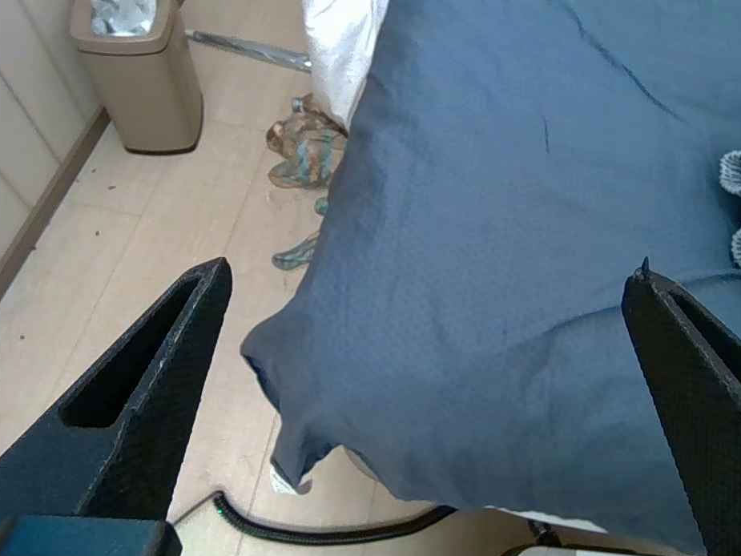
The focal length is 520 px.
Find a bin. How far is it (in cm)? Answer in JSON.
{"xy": [141, 69], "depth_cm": 100.6}
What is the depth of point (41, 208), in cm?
110.7
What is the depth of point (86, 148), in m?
1.199
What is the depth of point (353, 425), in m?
0.407
